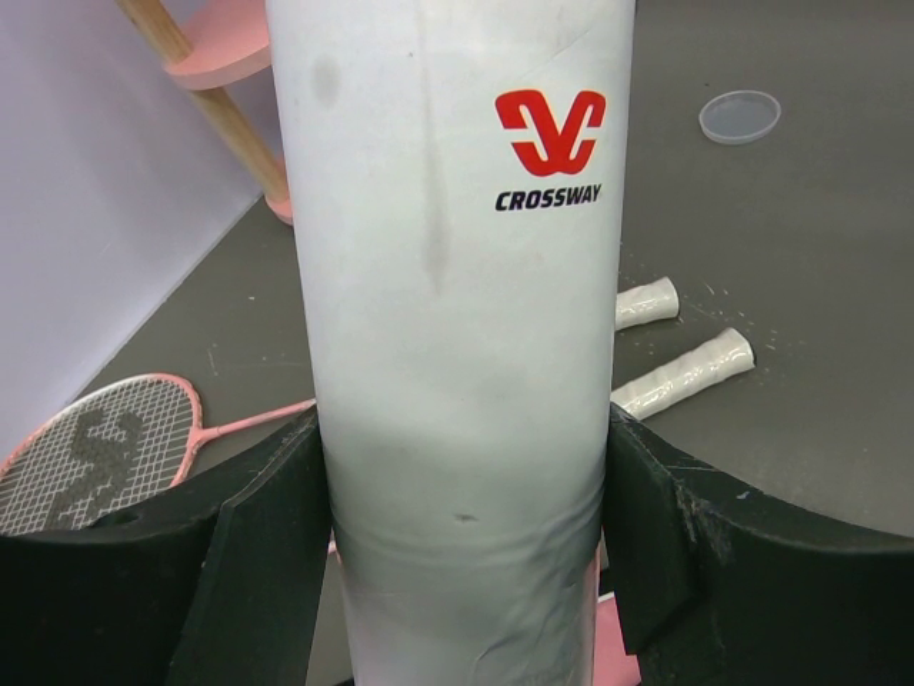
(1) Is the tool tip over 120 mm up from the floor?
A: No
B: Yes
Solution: B
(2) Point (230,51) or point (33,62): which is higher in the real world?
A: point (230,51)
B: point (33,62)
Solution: B
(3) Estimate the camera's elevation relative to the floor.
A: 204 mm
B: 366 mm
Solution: B
